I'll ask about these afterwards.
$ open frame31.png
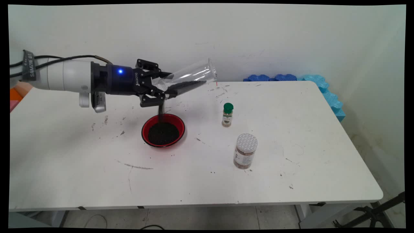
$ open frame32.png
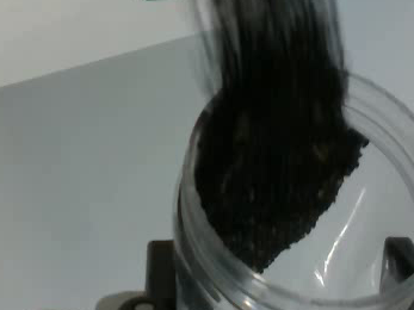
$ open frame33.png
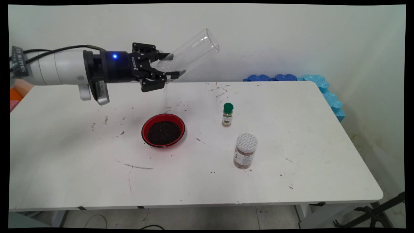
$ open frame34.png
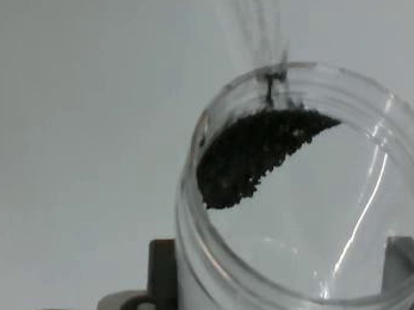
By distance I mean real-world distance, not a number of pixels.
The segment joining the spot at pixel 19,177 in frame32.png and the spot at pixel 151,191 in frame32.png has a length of 200 mm.
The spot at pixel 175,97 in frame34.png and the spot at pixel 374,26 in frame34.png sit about 297 mm from each other.
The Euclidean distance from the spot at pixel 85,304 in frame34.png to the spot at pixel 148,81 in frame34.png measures 357 mm.
